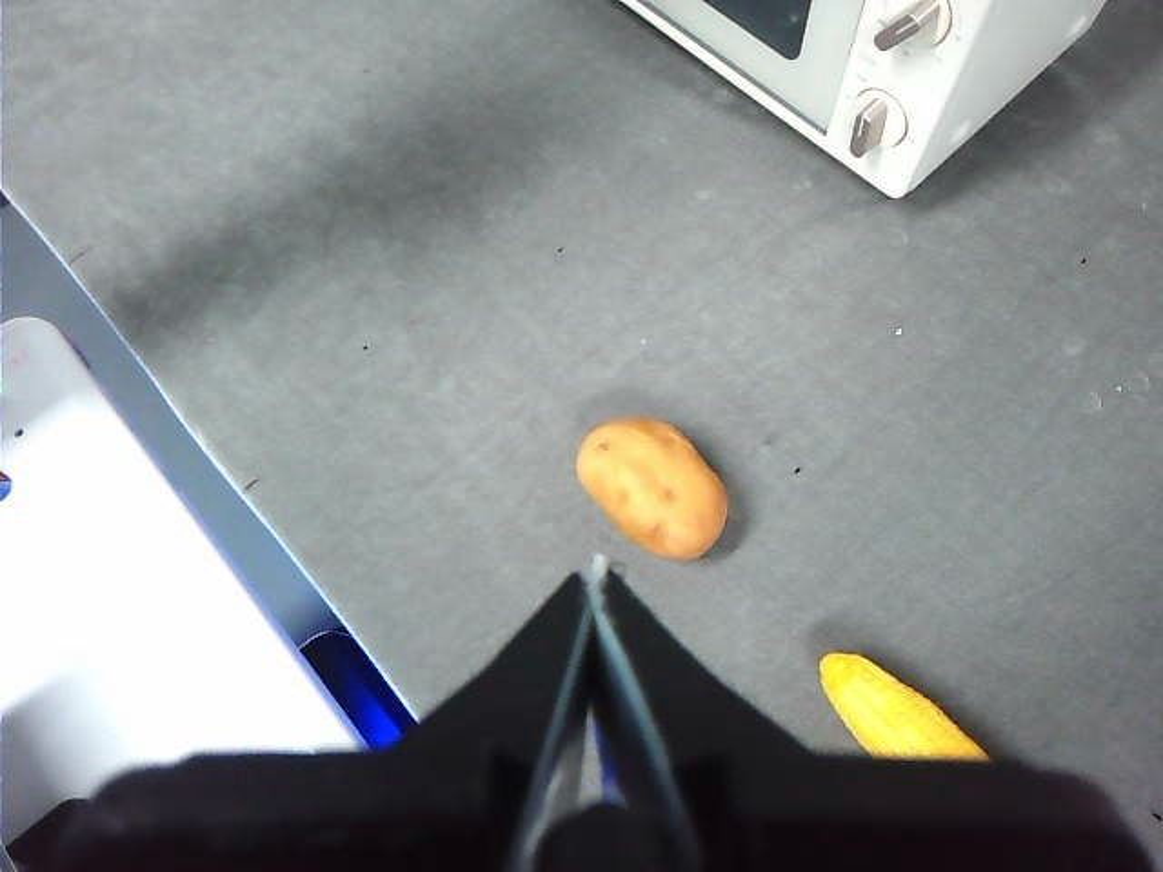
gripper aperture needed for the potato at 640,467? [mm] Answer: approximately 58 mm
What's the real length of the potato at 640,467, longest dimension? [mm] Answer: approximately 88 mm
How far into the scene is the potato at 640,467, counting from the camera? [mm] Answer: approximately 436 mm
